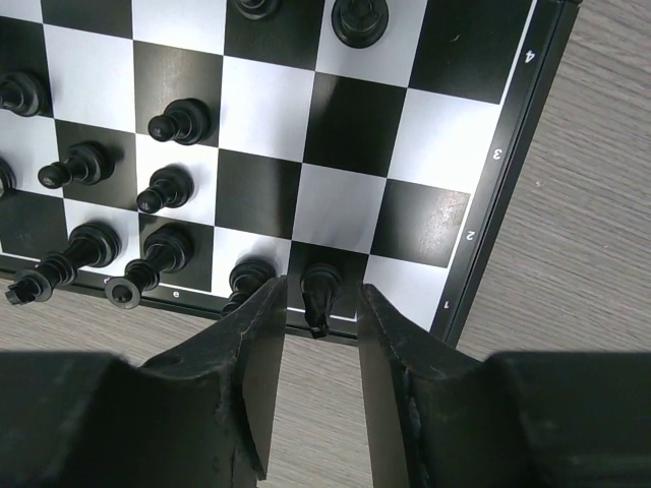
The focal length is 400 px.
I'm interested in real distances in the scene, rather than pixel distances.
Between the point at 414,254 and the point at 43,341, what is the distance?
20.3 cm

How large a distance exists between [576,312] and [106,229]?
0.682 feet

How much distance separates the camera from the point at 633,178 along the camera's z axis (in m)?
0.154

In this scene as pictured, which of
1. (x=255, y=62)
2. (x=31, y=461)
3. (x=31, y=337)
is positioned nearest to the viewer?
(x=31, y=461)

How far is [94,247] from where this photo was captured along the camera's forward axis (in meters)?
0.156

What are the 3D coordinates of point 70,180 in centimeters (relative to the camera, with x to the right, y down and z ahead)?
(-9.0, -2.2, 13.8)

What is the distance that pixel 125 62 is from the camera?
137 millimetres

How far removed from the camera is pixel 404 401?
63 millimetres

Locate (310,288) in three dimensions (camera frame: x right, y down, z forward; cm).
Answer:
(-0.6, 1.8, 15.7)

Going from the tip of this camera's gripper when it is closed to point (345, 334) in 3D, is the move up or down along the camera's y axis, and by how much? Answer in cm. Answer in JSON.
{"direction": "down", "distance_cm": 2.2}

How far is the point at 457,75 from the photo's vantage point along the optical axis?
0.130m

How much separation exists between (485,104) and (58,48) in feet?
0.486

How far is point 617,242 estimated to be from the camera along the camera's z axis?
165 mm

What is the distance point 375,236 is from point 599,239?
3.75 inches

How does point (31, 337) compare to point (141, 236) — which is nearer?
point (141, 236)

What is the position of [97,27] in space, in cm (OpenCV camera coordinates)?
(-7.8, -7.3, 13.3)

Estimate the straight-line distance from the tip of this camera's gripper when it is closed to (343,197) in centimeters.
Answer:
3.6

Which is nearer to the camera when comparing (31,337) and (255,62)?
(255,62)

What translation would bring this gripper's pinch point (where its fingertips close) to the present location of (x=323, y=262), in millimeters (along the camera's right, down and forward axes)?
(2, -10, 12)

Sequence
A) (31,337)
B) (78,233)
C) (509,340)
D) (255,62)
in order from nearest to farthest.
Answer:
1. (255,62)
2. (78,233)
3. (509,340)
4. (31,337)

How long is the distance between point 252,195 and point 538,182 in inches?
4.44

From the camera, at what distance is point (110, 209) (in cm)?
16.0

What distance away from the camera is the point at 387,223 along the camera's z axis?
0.500 ft

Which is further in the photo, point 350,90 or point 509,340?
point 509,340

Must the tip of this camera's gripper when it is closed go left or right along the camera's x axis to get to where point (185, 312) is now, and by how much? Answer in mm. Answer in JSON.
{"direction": "left", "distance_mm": 60}

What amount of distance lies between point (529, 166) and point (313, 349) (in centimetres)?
12.8

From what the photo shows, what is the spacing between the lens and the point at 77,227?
0.158 metres
